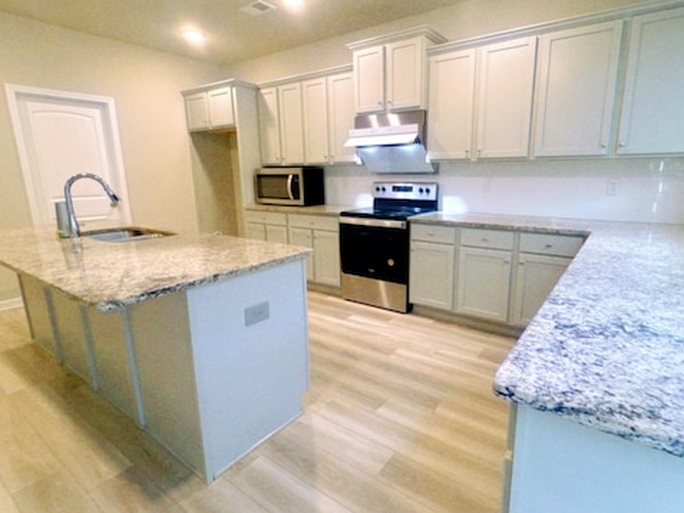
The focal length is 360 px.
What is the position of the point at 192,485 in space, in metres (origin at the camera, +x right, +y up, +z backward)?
(-0.62, -0.97, -1.61)

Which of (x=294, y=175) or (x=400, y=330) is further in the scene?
(x=294, y=175)

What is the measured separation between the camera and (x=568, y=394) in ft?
1.90

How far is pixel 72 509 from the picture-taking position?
1540 mm

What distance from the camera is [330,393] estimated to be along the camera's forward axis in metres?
2.19

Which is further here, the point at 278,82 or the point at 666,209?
the point at 278,82

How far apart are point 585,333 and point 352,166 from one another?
11.6 ft

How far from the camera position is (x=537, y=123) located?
2591 mm

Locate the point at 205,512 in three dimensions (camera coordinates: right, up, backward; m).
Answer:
(-0.52, -0.99, -1.48)

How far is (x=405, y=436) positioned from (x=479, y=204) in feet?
7.24

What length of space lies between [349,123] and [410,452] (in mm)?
3071

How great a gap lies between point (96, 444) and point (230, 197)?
13.6ft

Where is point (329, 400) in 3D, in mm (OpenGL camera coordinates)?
(-57, -832, -2120)

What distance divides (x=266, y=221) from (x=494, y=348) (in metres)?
2.90

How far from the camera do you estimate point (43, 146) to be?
4032 mm

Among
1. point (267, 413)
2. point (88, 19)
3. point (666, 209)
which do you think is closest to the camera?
point (267, 413)

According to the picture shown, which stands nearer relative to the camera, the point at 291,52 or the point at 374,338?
the point at 374,338

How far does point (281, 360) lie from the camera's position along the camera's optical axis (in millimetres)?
1864

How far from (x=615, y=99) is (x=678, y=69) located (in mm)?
347

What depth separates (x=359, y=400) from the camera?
6.89ft

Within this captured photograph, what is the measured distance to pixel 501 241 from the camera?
2618 mm

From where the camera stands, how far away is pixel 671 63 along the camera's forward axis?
2057mm

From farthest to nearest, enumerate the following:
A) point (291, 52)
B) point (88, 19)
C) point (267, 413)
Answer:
point (291, 52) > point (88, 19) > point (267, 413)
